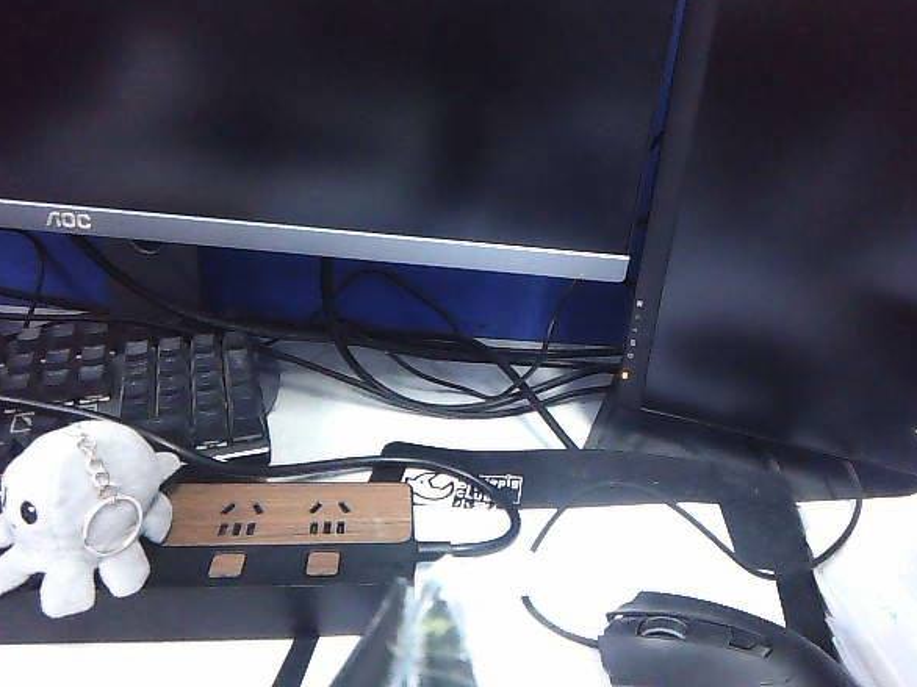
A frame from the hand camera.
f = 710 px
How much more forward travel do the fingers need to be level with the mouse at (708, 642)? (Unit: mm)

126 mm ahead.

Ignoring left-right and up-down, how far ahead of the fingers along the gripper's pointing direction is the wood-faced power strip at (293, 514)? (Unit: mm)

Looks like 184 mm.

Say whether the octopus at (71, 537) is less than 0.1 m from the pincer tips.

No.

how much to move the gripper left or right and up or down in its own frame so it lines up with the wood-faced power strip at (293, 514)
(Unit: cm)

Shift 8.8 cm left and 18.9 cm down.

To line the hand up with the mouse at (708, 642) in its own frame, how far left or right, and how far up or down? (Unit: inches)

The in-plane displacement from the gripper axis to the mouse at (708, 642) amounts to 4.1 in right and 7.8 in down.

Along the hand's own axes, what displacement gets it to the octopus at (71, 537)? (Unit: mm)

Shift 158 mm left, 145 mm down and 130 mm forward.

